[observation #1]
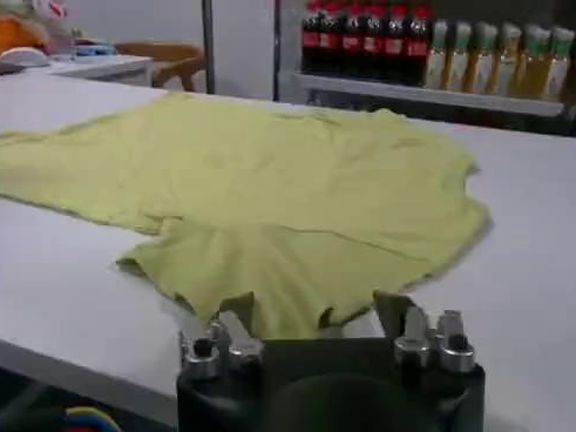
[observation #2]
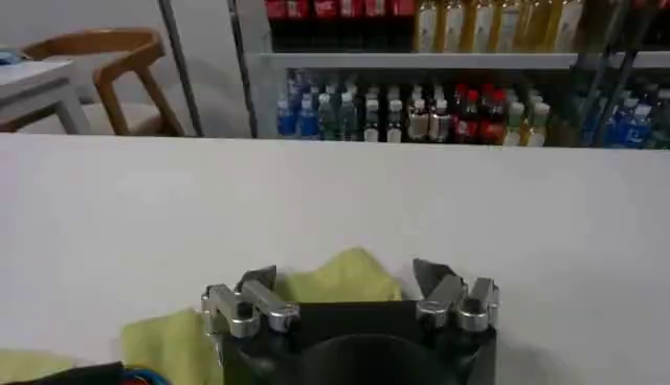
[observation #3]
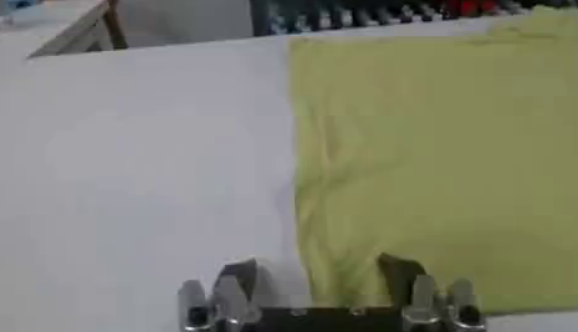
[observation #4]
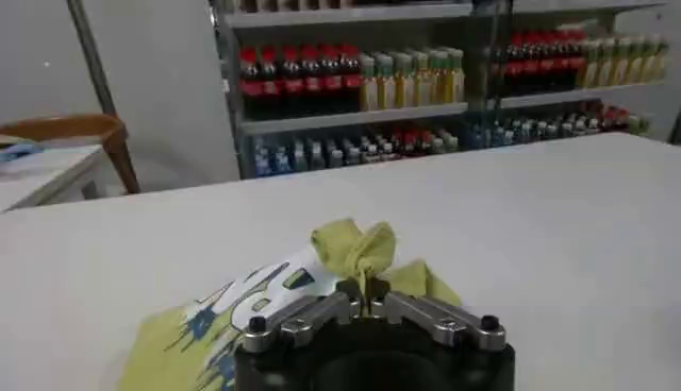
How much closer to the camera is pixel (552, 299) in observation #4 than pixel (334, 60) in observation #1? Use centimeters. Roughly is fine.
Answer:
107cm
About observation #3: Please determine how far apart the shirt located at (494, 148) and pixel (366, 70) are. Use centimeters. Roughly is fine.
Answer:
19cm
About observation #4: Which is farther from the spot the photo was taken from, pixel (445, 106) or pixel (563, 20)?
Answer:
pixel (563, 20)
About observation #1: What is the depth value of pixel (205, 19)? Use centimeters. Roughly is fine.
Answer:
203cm
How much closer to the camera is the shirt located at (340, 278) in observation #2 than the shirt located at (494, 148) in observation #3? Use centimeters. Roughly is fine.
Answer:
10cm
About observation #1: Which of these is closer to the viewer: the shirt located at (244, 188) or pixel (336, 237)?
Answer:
pixel (336, 237)
